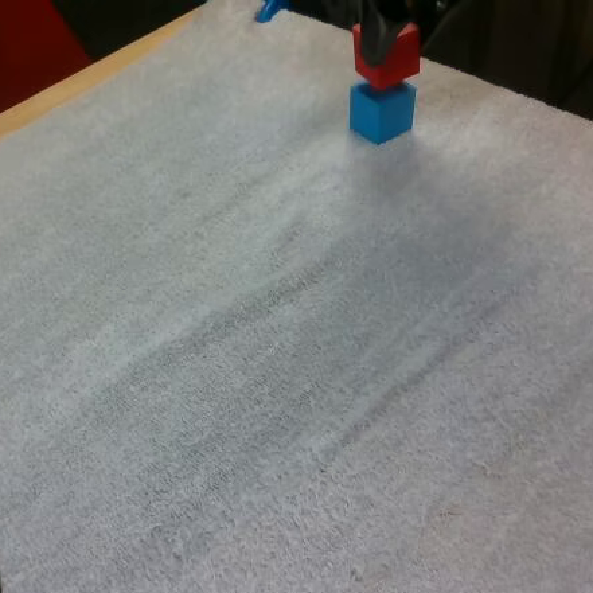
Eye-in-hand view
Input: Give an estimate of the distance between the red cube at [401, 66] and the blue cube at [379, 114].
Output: 43 mm
